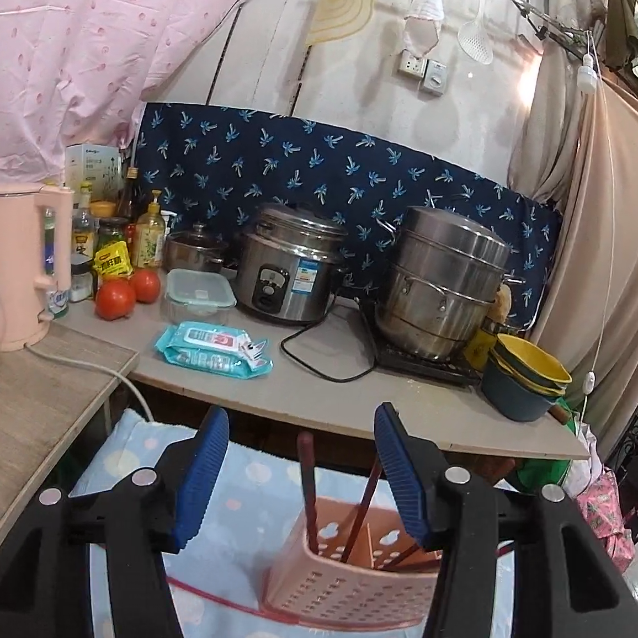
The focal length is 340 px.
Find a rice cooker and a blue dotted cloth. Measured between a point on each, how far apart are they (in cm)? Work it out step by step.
Rice cooker: at (293, 264), depth ≈ 73.5 cm
Blue dotted cloth: at (238, 493), depth ≈ 36.8 cm
Difference across the image ≈ 33.7 cm
Depth difference = 73.5 - 36.8 = 36.7 cm
Distance = sqrt(difference across the image^2 + depth difference^2) = sqrt(33.7^2 + 36.7^2) = 49.8 cm
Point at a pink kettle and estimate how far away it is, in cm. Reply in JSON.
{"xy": [17, 272], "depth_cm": 35.8}
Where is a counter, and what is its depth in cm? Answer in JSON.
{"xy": [354, 399], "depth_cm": 60.4}
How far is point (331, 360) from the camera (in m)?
0.717
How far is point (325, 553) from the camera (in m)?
0.256
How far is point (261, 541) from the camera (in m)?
0.316
